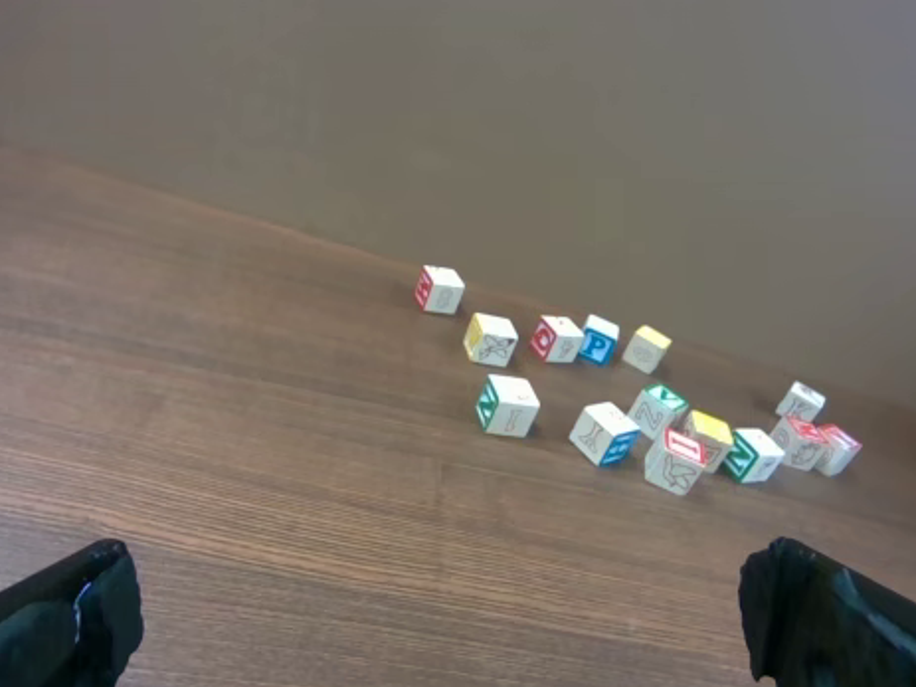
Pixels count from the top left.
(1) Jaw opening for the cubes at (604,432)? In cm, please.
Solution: 4.4 cm
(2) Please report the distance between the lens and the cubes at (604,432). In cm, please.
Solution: 43.2 cm
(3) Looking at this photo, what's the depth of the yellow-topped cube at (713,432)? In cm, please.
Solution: 47.3 cm
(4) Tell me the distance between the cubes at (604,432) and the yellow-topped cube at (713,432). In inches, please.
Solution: 3.9 in
